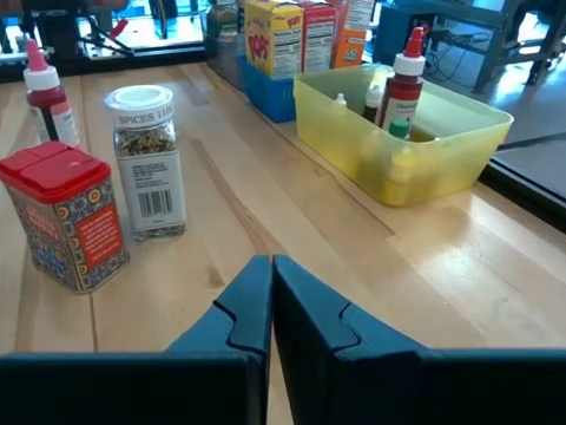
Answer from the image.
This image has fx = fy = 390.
Measured across, the spice jar @ (x=140, y=104) comes to 4.1 cm.
The overall length of the red-lidded paprika tin works out to 9.9 cm.
Looking at the yellow plastic tray and the red-lidded paprika tin, the one further back is the yellow plastic tray.
